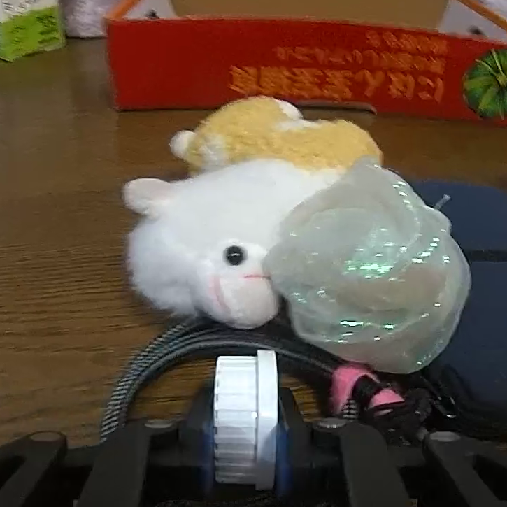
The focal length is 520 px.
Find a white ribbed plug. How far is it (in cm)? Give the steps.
Pixel: (246, 382)
Edge pixels: (245, 356), (245, 484)
Size in the image = 484 - 356 = 128 px
Actual size ≈ 3.2 cm
Depth = focal length * actual size / size in the image = 520 * 3.2 / 128 = 13.0 cm
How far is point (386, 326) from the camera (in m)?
0.15
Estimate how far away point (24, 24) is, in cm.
48.3
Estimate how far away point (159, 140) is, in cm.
32.9
